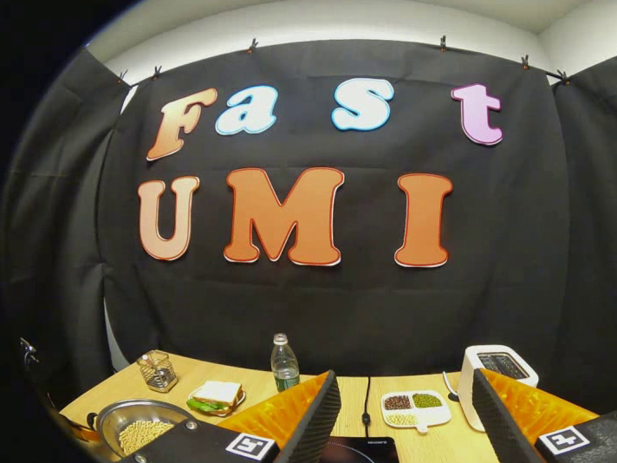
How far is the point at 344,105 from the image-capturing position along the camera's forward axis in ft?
2.586

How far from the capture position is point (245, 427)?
0.083 m

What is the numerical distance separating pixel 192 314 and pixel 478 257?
96.3cm

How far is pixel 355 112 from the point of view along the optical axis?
780 mm

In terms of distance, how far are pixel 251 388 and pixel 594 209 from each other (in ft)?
4.040

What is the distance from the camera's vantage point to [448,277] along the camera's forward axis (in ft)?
2.329

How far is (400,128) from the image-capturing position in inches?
29.50

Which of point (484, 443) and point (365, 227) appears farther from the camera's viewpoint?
point (365, 227)

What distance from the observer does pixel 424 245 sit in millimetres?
726

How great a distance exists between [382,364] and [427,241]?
45.3 cm

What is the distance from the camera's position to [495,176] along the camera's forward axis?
2.265ft

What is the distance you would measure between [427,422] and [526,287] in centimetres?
58.1

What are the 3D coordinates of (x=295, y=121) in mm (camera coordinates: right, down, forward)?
(-66, -387, 814)

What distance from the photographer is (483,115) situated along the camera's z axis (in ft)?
2.278

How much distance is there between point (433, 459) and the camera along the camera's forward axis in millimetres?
290

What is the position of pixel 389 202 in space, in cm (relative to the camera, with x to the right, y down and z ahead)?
(22.3, -9.4, 74.8)

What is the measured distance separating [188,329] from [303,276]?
20.07 inches

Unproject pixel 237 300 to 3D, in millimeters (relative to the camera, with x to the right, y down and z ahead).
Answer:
(-238, 234, 834)

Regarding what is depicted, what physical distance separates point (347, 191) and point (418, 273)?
1.094ft

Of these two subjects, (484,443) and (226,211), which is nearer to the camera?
(484,443)

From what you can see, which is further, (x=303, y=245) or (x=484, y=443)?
(x=303, y=245)
